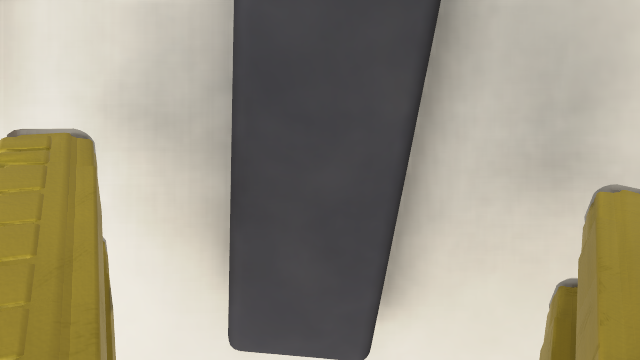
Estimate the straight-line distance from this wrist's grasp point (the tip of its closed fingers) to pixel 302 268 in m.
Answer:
0.028

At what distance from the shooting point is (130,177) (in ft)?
0.610

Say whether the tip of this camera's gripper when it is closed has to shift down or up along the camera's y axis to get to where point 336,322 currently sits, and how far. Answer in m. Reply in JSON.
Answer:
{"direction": "down", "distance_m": 0.034}

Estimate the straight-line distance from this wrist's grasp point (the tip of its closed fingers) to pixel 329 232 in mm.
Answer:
15

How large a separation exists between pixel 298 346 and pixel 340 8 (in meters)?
0.112

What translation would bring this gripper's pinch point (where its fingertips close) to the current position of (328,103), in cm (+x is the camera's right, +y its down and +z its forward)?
(-0.3, -3.2, -0.6)

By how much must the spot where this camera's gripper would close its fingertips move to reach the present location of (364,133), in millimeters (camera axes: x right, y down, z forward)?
(7, -25, -2)

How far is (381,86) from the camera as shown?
0.453ft

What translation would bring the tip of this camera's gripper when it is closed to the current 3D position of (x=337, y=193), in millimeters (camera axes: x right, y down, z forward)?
(0, -9, 8)

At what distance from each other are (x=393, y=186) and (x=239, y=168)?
43 millimetres

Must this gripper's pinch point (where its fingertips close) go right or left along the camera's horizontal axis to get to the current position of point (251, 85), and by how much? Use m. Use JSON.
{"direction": "left", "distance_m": 0.022}

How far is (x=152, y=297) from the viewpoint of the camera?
21.3 cm

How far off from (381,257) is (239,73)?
2.73 inches

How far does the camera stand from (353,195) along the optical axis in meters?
0.154

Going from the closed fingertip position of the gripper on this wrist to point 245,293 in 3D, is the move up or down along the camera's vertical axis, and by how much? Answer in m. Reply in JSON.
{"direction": "down", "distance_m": 0.024}

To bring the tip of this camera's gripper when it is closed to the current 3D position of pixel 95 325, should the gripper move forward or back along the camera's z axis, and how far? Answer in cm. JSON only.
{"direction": "back", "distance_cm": 6.6}

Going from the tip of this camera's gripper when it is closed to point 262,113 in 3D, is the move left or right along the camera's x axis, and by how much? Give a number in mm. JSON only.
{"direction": "left", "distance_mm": 20}

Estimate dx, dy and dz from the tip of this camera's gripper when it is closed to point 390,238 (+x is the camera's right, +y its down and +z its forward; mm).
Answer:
(16, 5, 17)

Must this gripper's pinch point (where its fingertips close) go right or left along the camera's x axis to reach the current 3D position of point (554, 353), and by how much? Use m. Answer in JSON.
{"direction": "right", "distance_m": 0.049}

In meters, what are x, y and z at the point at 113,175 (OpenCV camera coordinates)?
(-0.070, -0.002, 0.186)
